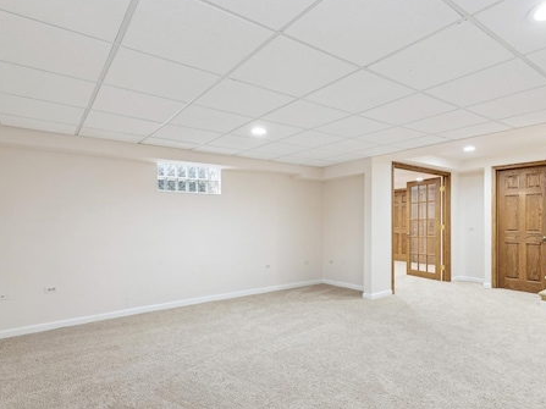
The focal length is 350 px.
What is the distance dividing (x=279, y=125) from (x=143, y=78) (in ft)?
5.01

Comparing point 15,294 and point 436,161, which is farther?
point 436,161

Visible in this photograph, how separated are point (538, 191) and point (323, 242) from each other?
3.97 m

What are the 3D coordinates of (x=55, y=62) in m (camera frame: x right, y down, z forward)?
(-1.44, -0.94, 2.40)

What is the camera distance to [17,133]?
13.1 feet

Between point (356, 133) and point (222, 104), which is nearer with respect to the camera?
point (222, 104)

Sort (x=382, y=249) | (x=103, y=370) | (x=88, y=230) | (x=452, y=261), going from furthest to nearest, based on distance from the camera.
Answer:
(x=452, y=261) > (x=382, y=249) > (x=88, y=230) > (x=103, y=370)

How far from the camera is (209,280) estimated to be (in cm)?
566

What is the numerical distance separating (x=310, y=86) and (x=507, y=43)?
1287 mm

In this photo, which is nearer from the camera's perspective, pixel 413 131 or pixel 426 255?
pixel 413 131

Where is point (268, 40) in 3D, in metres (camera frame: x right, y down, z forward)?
(-0.02, -0.95, 2.04)

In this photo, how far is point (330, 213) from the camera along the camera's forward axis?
697 cm

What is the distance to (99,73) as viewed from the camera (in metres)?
2.57

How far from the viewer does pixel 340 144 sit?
4677 mm

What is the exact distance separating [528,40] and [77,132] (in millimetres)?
4377

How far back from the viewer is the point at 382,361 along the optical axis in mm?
3153

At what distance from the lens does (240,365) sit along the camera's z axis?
3.16 meters

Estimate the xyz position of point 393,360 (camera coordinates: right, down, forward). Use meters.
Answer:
(1.15, 1.48, 3.17)

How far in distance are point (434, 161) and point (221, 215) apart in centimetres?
411

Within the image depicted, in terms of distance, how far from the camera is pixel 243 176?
6082mm

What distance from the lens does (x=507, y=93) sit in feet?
9.05

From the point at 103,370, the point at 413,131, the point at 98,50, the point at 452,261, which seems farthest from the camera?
the point at 452,261

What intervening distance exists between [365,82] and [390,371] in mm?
2436
